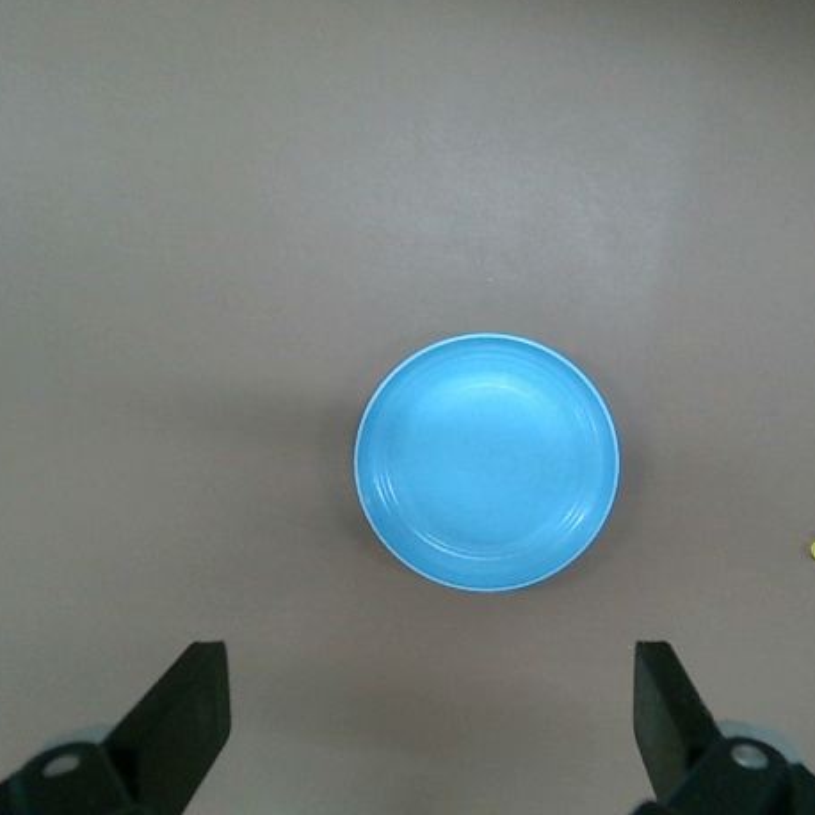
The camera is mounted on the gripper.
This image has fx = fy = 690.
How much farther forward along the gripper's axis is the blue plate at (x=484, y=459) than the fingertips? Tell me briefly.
Looks like 371 mm.
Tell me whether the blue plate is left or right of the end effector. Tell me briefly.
Going by the photo, right.
